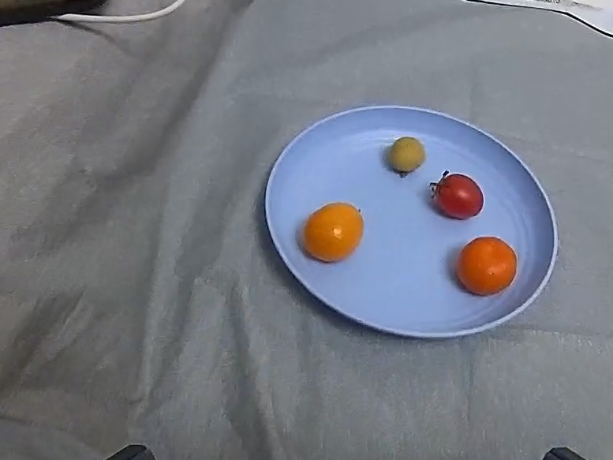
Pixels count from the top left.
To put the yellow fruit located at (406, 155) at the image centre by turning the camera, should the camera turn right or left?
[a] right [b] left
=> [a]
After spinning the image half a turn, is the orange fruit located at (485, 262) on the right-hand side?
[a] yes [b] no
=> [b]
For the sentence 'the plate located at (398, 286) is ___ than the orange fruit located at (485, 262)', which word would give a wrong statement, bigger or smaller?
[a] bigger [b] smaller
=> [b]
